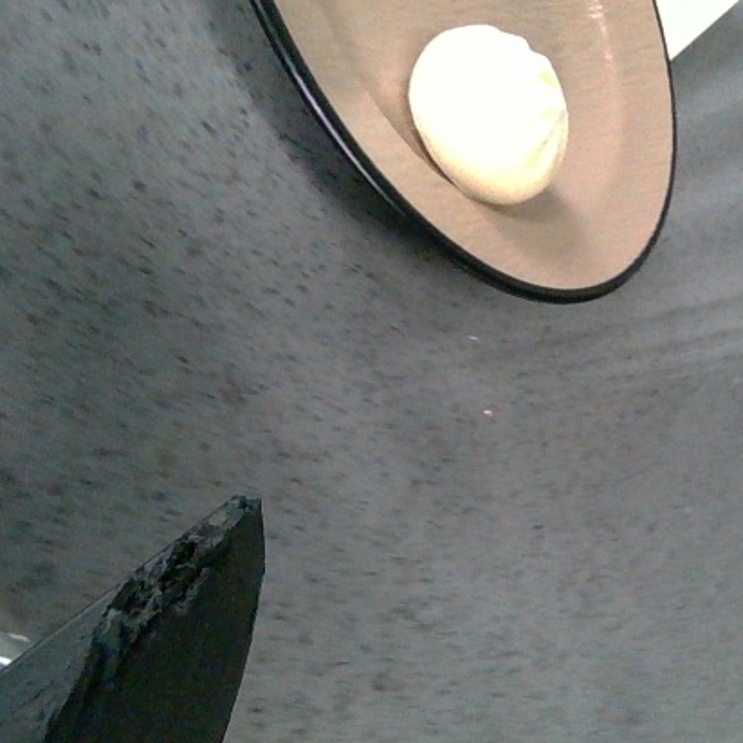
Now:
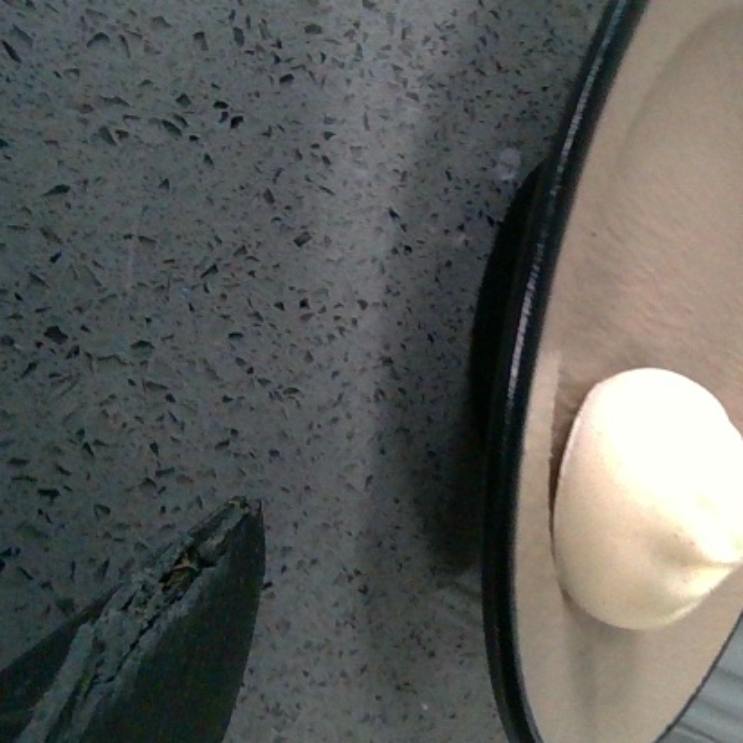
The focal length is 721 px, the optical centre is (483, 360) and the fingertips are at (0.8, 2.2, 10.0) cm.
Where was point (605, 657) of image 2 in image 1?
[546, 232]
